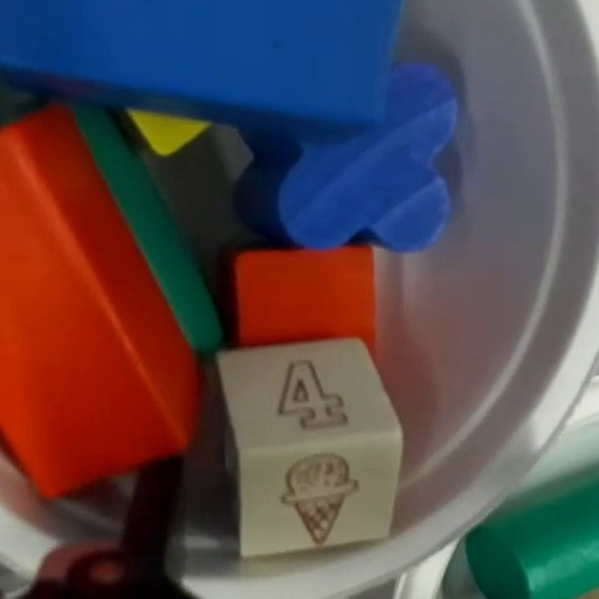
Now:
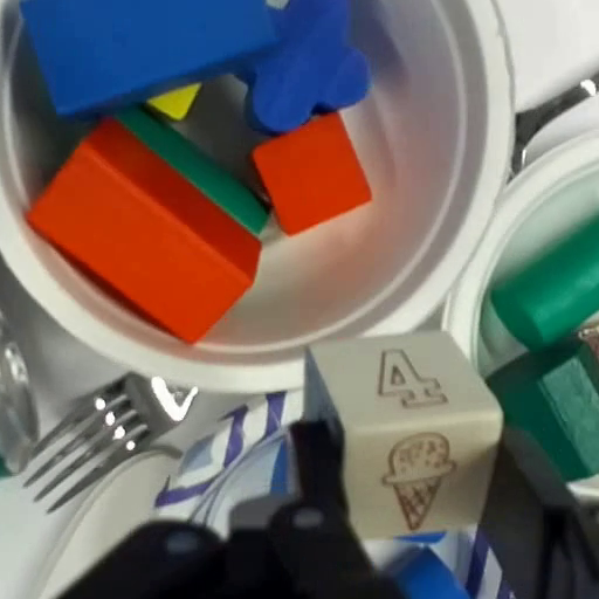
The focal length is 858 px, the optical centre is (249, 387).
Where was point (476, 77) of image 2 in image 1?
[590, 273]
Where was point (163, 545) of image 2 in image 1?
on the gripper
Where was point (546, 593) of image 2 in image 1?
on the gripper
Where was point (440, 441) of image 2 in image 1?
moved
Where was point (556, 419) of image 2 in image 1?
out of view
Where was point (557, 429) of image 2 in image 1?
out of view
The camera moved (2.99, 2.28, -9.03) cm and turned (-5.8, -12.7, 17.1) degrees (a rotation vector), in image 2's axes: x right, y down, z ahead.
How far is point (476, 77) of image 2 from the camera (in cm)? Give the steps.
In image 1: (590, 273)
Lens distortion: small
Without the rotation = (590, 273) rotated by (5.8, 12.7, -17.1) degrees = (773, 23)
Shift in x = 773 - 476 = 297 px
Pixels from centre = 773 - 249 = 524 px
Depth = (focal length · move right - pixels from centre · move ahead) / shift = (858 · 2.99 - 524 · (-9.03)) / 297 = (2565.42 - (-4731.72)) / 297 = 7297.14 / 297 = 24.6 cm
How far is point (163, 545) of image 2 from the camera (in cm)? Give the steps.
In image 1: it moves with the camera, so can't triangulate
Estimated depth ≈ 11.7 cm
